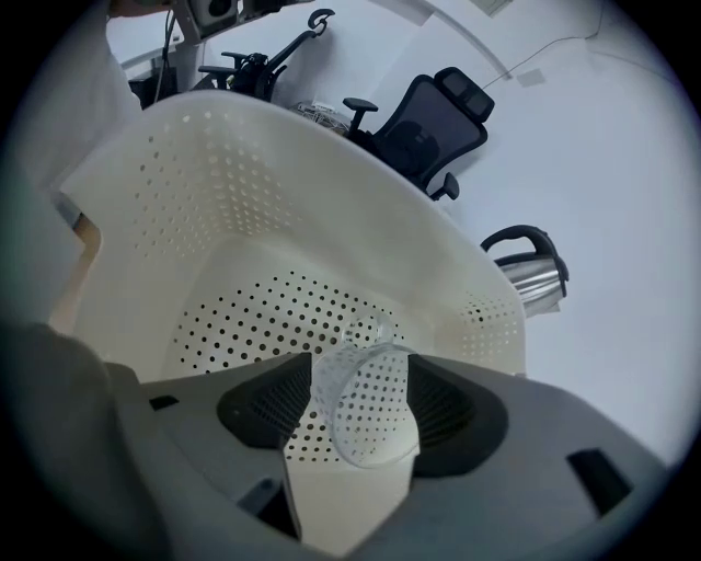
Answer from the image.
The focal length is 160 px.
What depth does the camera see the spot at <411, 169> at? 83.3 centimeters
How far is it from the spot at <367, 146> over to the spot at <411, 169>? 28.6 centimeters
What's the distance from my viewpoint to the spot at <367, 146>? 79.5 centimeters
